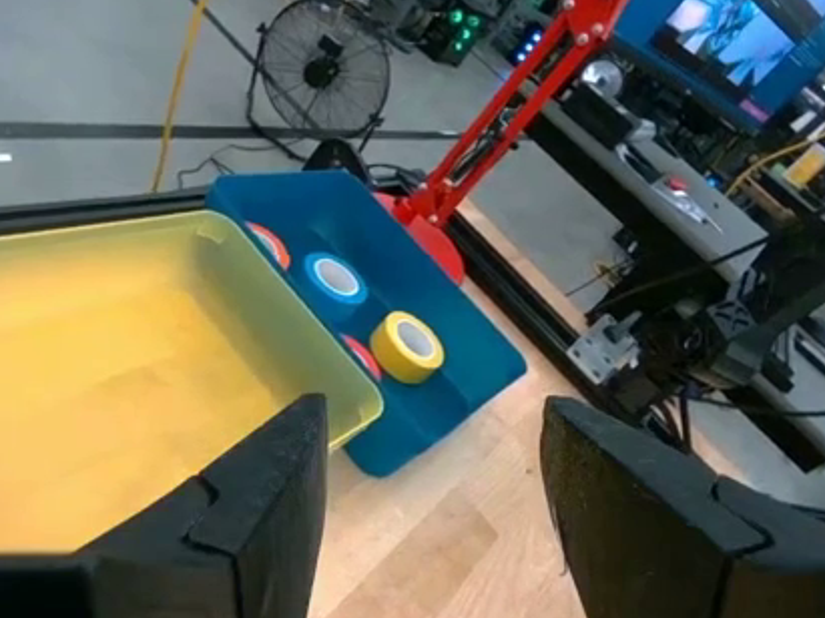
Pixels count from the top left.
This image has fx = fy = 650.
Judging by the camera view, is the yellow tape roll farther away than 980 millimetres from the gripper's fingertips, straight-line? (Y/N)
N

In the photo, is the yellow bin at pixel [37, 372] right or left of the yellow tape roll?
left

When the yellow tape roll is the comparison point, does the yellow bin at pixel [37, 372] sit closer to the camera or farther from it?
closer

